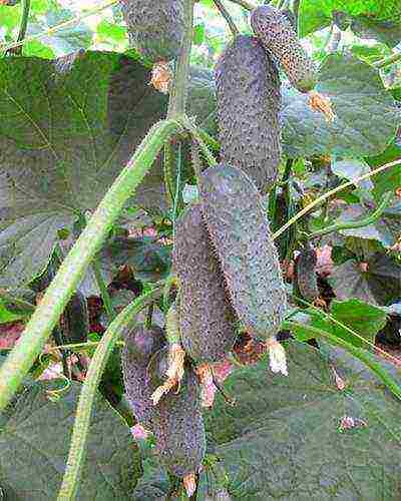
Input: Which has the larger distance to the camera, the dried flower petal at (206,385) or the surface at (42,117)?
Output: the surface at (42,117)
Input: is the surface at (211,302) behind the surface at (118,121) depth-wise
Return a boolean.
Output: false
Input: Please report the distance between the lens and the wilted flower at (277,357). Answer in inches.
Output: 24.6 inches
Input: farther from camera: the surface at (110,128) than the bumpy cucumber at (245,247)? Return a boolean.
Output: true
